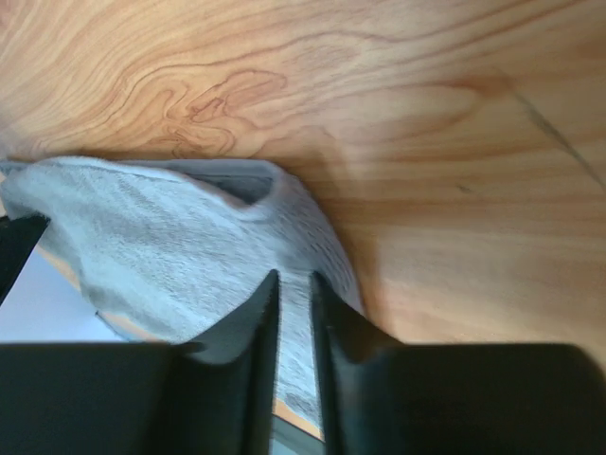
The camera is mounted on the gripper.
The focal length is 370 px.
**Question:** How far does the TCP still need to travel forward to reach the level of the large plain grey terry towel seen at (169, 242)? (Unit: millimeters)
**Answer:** The large plain grey terry towel seen at (169, 242) is 47 mm ahead.

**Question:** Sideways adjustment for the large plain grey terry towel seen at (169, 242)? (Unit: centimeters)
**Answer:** Something like 7.3 cm to the left.

